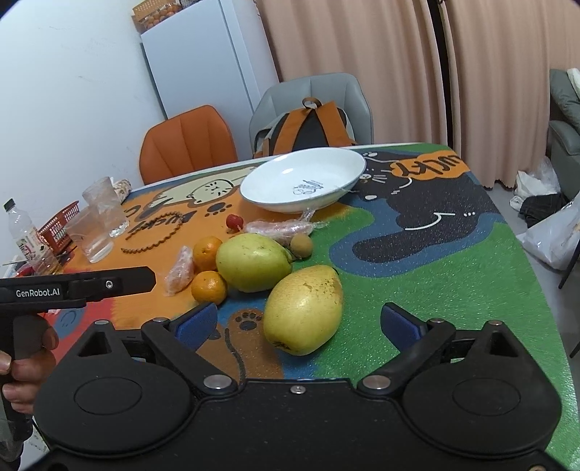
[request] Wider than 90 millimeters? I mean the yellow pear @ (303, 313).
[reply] nope
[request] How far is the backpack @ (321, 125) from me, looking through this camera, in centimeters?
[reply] It's about 83 centimeters away.
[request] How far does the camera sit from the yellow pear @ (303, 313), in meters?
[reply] Looks like 0.19 meters.
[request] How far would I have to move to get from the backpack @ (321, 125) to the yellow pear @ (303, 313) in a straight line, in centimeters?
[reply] Estimated: 77 centimeters.
